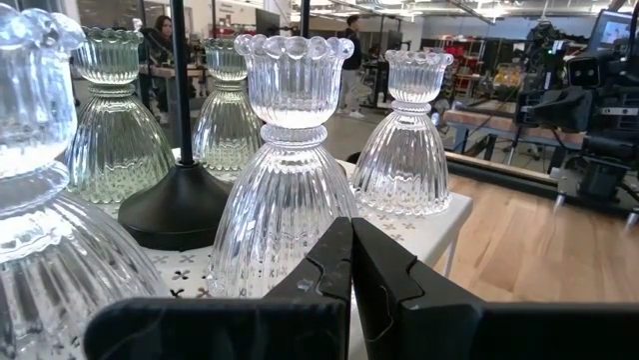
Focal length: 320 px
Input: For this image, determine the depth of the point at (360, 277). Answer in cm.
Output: 8.8 centimeters
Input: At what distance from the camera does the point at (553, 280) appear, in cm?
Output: 36.4 centimeters
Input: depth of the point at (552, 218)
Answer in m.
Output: 0.504 meters
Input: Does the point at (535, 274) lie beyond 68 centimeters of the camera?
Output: no
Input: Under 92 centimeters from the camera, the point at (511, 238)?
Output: yes
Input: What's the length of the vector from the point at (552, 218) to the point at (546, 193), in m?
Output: 0.100 meters
